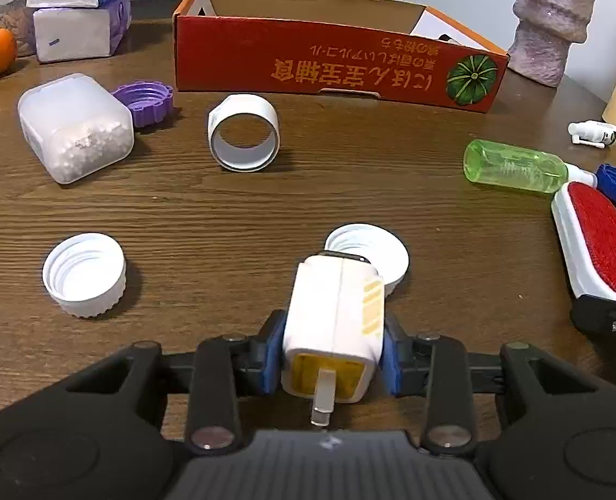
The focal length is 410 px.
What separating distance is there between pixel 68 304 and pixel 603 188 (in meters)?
0.410

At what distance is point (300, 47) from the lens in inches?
12.31

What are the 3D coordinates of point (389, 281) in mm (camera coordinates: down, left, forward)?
(15, -37, 183)

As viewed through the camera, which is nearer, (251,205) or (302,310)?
(302,310)

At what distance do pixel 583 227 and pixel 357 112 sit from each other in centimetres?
21.0

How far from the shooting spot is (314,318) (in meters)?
0.130

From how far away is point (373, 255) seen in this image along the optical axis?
19.5 centimetres

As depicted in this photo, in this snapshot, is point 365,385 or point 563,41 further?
point 563,41

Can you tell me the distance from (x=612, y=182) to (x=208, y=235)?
1.116 feet

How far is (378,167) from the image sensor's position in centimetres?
27.7

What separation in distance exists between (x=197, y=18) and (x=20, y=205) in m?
0.198

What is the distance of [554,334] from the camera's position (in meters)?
0.187

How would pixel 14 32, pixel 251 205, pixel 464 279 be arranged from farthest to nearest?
pixel 14 32, pixel 251 205, pixel 464 279

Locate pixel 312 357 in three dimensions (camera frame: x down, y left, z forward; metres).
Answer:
(0.034, -0.001, 0.124)

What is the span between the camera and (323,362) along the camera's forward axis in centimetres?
12.5

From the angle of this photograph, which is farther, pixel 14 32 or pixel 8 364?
pixel 14 32

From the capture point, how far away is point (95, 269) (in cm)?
16.4

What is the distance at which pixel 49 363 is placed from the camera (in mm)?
143

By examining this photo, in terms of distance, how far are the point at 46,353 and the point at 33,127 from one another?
0.150 metres

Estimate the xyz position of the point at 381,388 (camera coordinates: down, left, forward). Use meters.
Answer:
(0.057, -0.030, 0.159)

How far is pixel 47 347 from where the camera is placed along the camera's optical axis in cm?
14.8

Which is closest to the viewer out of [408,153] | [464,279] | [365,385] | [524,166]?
[365,385]

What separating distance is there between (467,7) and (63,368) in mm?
1415
